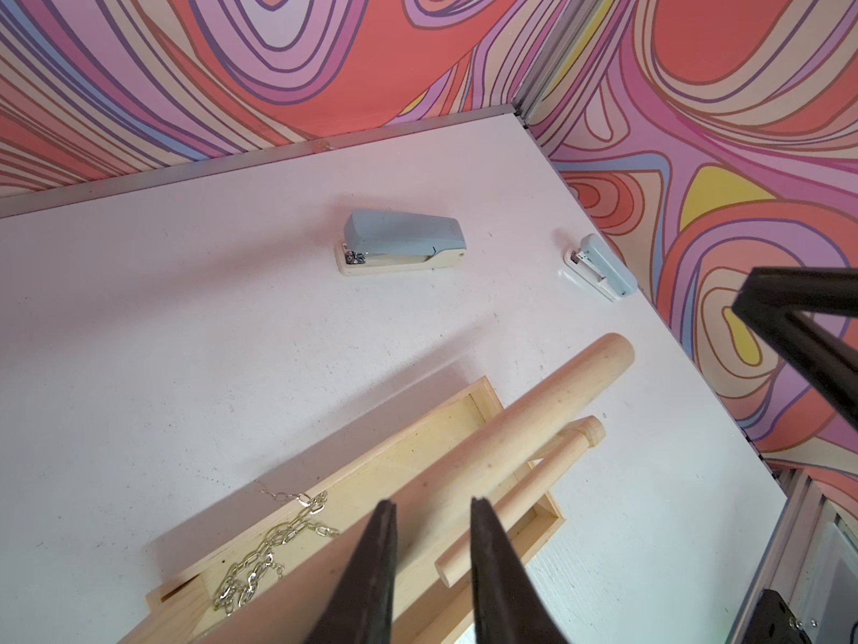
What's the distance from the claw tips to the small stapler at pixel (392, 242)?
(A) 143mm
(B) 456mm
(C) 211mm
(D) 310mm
(D) 310mm

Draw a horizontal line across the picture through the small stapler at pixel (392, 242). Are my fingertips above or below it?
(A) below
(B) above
(A) below

